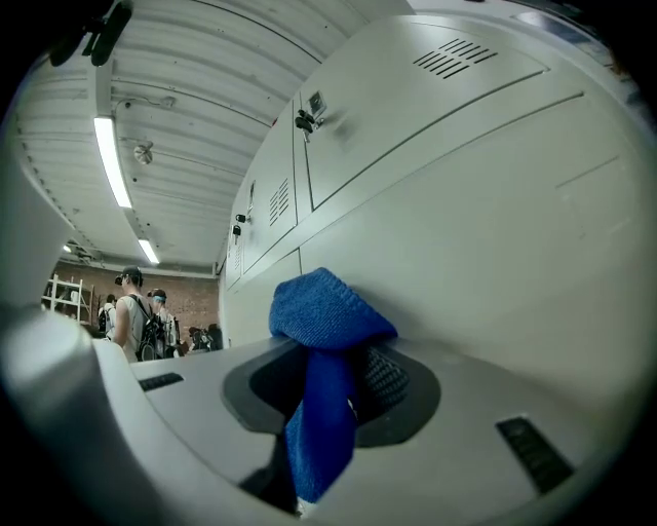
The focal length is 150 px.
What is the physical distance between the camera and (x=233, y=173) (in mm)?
1640

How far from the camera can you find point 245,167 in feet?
5.331

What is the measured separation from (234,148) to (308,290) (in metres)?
2.032

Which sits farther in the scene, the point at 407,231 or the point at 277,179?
the point at 277,179

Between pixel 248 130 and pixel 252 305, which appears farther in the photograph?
pixel 248 130

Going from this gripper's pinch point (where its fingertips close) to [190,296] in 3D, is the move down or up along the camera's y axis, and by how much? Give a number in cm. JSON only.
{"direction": "down", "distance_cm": 99.4}

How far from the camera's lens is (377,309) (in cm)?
10.1

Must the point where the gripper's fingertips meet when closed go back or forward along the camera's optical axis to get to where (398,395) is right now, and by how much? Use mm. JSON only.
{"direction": "back", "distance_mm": 54}

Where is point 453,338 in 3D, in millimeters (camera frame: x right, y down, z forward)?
(66, 43, 65)

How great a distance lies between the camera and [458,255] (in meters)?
0.069

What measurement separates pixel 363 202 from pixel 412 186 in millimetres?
39

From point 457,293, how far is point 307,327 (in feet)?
0.282

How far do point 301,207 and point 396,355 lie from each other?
179mm

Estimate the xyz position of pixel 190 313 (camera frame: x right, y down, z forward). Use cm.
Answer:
(-387.5, 151.8, 330.5)

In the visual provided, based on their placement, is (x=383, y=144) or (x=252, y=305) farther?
(x=252, y=305)

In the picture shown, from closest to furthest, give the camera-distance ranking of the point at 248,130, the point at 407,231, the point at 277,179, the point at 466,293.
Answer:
the point at 466,293 < the point at 407,231 < the point at 277,179 < the point at 248,130

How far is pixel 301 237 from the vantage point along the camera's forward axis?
17.8 cm

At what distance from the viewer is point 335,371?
0.269 feet

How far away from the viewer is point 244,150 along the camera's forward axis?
1.396m

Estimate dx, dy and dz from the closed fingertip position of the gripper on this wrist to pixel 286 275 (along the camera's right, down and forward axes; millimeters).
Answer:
(-48, -32, 86)

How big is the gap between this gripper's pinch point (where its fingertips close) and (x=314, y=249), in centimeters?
8.2

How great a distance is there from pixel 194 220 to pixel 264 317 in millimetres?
3144

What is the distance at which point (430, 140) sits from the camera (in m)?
0.080

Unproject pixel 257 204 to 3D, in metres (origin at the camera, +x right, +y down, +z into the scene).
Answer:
(-0.175, -0.129, 0.340)

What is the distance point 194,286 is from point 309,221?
16.965ft

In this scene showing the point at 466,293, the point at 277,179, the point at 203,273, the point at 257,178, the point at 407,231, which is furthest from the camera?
the point at 203,273

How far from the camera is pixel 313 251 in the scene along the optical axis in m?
0.158
